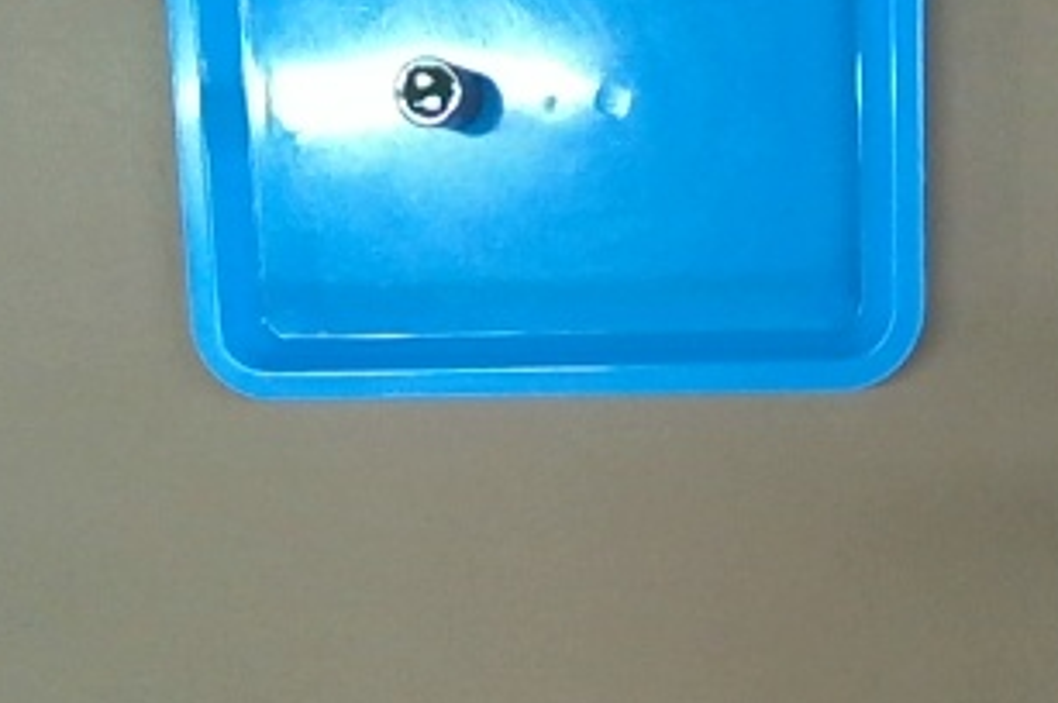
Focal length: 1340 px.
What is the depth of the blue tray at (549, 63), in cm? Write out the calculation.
True span ≈ 33.2 cm
Edge pixels: (176, 94), (917, 80)
Span in the image = √((917 - 176)² + (94 - 80)²) = 741 px
Depth = focal length × true span / span in the image = 1340 × 33.2 / 741 = 60.0 cm
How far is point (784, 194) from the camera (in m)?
0.615
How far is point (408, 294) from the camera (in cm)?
63.3
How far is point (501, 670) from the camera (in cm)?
65.7
